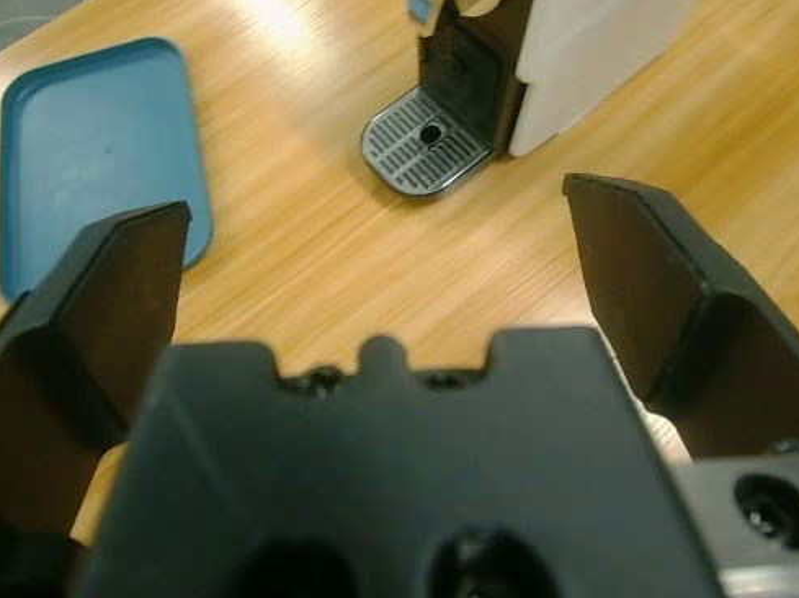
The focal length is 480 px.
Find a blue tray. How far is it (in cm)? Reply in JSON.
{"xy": [98, 139], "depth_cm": 42.7}
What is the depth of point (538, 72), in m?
0.279
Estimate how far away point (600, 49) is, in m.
0.308
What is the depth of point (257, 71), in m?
0.443
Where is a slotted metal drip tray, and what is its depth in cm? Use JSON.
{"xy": [419, 149], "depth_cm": 36.9}
